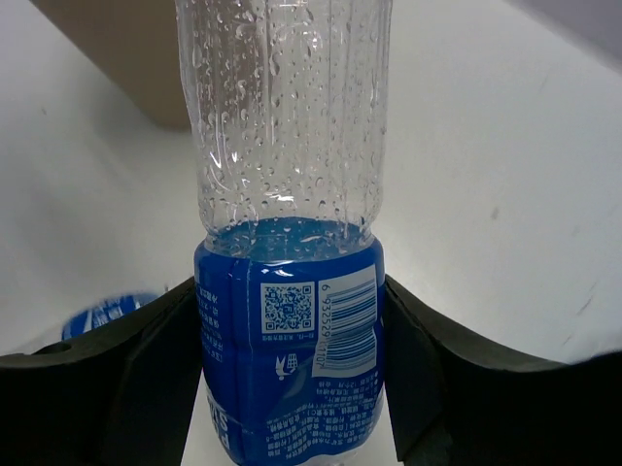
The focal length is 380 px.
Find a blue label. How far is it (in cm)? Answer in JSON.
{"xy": [293, 329], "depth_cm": 9.7}
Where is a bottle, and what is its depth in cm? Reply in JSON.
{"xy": [316, 291], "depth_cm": 9.6}
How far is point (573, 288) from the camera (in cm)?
35.4
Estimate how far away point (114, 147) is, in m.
0.446
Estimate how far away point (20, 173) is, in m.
0.447
